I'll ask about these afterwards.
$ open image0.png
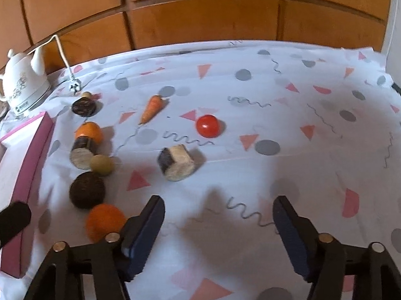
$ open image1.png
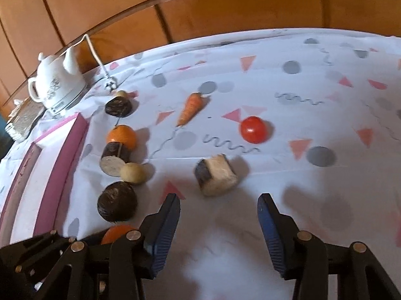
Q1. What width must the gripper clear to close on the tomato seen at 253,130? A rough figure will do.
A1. 1 in

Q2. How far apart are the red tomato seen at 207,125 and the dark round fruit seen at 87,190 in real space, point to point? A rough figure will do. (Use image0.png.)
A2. 6 in

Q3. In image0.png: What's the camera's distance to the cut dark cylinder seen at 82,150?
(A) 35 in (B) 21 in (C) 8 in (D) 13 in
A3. C

